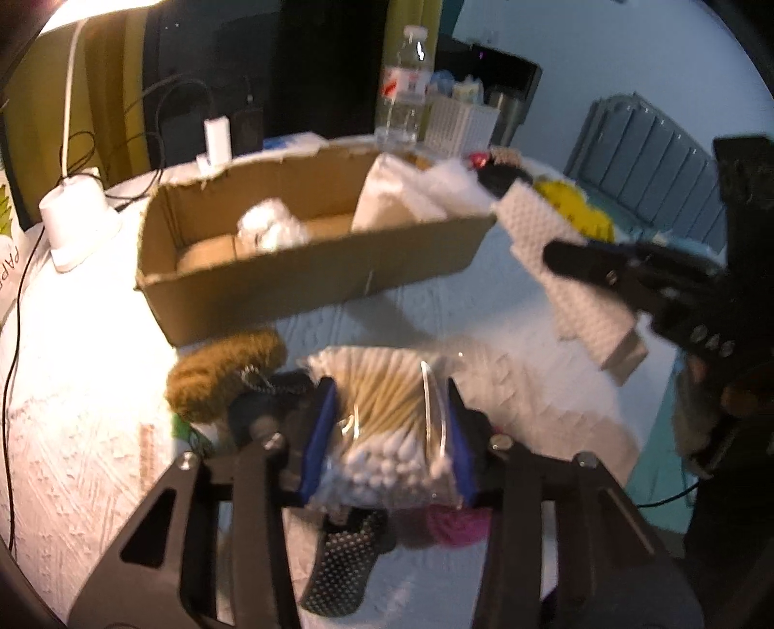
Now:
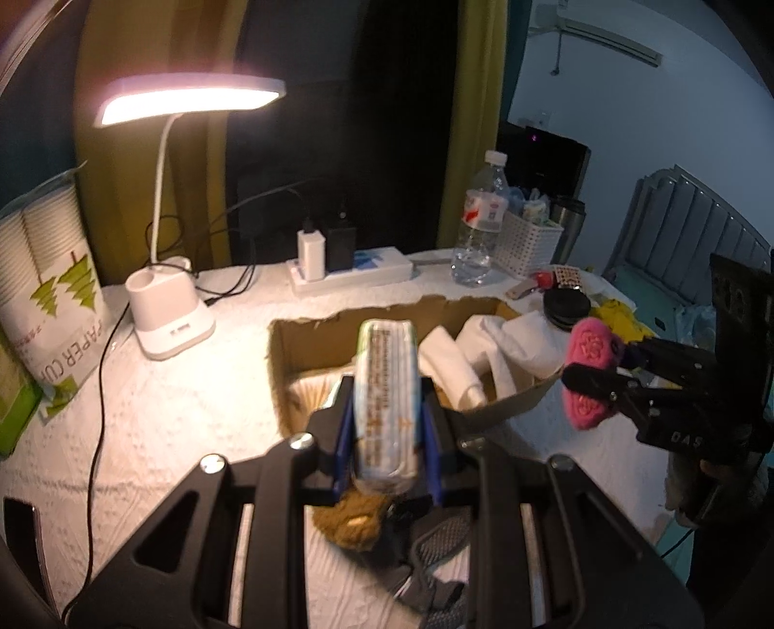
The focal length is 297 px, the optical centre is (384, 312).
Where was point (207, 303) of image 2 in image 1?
[117, 209]
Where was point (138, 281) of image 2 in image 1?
[49, 198]
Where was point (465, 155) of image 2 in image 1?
hidden
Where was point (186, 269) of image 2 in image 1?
[94, 175]
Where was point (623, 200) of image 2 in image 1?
[576, 118]
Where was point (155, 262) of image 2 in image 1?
[65, 176]
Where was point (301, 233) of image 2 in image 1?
[207, 121]
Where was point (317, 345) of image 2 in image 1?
[207, 210]
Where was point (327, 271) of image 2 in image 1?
[234, 155]
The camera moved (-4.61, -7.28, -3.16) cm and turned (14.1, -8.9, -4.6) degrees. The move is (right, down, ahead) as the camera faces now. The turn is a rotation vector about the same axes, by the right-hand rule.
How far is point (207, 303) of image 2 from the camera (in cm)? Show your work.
Match in image 1: (117, 209)
Lens distortion: too large to triangulate
Depth by eye ≈ 34.6 cm
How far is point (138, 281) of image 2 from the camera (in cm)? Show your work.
Match in image 1: (49, 198)
Lens distortion: too large to triangulate
Depth by eye ≈ 25.9 cm
